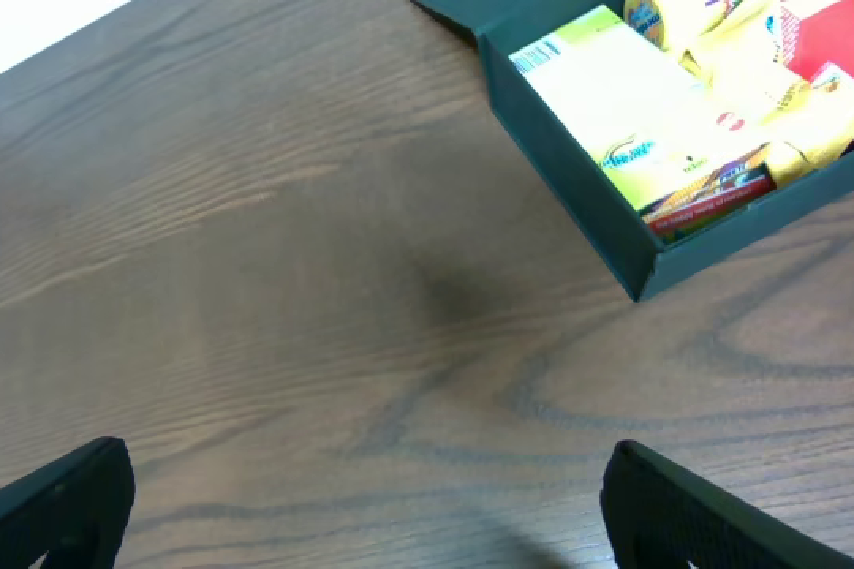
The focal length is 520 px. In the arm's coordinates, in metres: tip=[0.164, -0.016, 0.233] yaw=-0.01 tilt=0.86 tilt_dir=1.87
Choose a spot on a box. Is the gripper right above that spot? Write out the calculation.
Box: pixel (649, 263)
Going straight down, the gripper lands at: (493, 473)
Error right in the picture ≈ 0.095 m
Error up in the picture ≈ 0.105 m
Picture right, in the arm's axes = (cos(yaw), sin(yaw)) = (cos(-0.01), sin(-0.01)) = (1.000, -0.010)
Picture up, in the arm's axes = (-sin(yaw), cos(yaw)) = (0.010, 1.000)
Move = error right · picture right + error up · picture up = 0.095 · (1.000, -0.010) + 0.105 · (0.010, 1.000) = (0.096, 0.104) m
New position = tip + move = (0.164, -0.016) + (0.096, 0.104) = (0.260, 0.088) m
Distance to move = √(0.096² + 0.104²) = 0.142 m
Lined up (within 0.02 m)? 0.142 ≥ 0.02, so no
